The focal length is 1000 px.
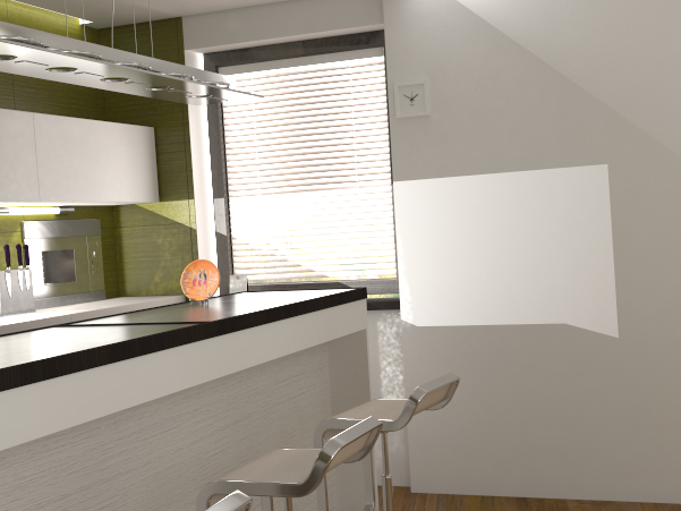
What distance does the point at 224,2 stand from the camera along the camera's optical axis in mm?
5479

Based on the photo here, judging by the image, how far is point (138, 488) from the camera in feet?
10.9

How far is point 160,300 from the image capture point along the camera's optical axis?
5.60 m

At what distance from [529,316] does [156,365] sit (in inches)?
95.9

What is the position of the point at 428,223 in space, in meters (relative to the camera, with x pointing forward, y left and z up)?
(5.17, -0.46, 0.16)

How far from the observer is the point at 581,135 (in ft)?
15.9

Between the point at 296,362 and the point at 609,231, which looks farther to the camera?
the point at 609,231

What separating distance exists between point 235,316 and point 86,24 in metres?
2.95

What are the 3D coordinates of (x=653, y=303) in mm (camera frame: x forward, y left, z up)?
(4769, -1497, -228)

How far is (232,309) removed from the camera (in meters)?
3.92

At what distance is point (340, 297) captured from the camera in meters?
4.46

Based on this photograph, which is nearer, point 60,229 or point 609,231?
point 609,231

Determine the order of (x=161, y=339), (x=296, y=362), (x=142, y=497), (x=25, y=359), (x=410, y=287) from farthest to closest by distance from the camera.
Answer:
(x=410, y=287), (x=296, y=362), (x=142, y=497), (x=161, y=339), (x=25, y=359)

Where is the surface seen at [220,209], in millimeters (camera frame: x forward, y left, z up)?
(5925, 704, 271)

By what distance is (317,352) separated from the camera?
15.5 feet

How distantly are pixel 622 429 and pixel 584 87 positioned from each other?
167 centimetres

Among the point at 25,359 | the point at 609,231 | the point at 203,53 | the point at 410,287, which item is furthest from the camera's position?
the point at 203,53

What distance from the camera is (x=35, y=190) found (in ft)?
16.0

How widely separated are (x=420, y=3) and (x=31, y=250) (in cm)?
239

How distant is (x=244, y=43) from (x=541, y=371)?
2441 millimetres

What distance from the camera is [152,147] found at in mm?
5837

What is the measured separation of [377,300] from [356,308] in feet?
2.52

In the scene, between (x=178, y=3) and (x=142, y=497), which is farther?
(x=178, y=3)
